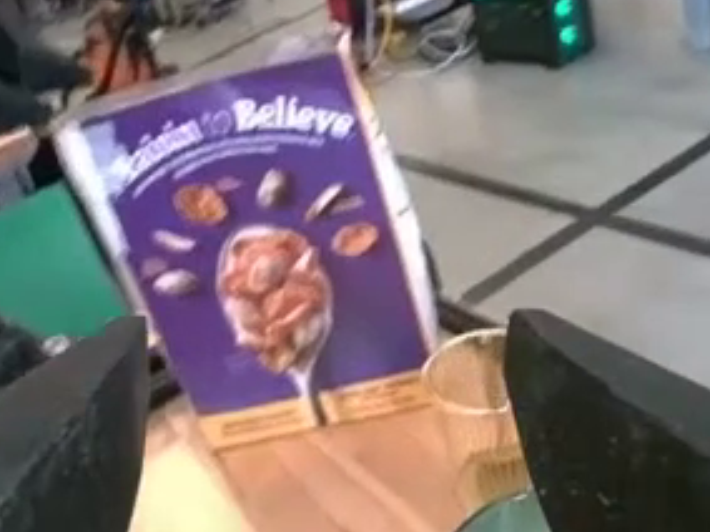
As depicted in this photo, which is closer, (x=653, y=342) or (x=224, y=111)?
(x=224, y=111)

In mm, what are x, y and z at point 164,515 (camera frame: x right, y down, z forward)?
(-151, 195, 631)

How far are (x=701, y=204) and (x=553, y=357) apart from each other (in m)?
2.529

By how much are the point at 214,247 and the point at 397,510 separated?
0.227 meters

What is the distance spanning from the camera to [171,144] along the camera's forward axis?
560 millimetres

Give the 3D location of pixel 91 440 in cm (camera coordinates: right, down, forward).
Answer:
(-2.6, 1.7, 7.8)

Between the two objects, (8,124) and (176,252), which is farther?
(176,252)

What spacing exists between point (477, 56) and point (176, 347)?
3716 millimetres

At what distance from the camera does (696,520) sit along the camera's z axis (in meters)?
0.074

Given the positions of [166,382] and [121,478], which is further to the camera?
[166,382]

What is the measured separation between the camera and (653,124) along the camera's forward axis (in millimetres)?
2961

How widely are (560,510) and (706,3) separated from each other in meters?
3.714

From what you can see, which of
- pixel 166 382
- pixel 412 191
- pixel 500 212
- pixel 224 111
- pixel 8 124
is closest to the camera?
pixel 8 124

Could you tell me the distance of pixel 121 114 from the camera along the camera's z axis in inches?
21.54

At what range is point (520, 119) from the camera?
3.302m

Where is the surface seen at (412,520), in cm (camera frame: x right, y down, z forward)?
(3.7, 17.2, 57.0)

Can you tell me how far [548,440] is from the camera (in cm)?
9.8

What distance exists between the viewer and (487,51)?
394.1cm

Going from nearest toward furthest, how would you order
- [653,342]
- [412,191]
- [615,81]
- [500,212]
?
[653,342]
[500,212]
[412,191]
[615,81]

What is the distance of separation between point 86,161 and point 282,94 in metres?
0.151

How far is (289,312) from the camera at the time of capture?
0.628 meters

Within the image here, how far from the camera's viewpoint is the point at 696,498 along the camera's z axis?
74mm

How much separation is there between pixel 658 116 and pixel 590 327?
125.3 centimetres
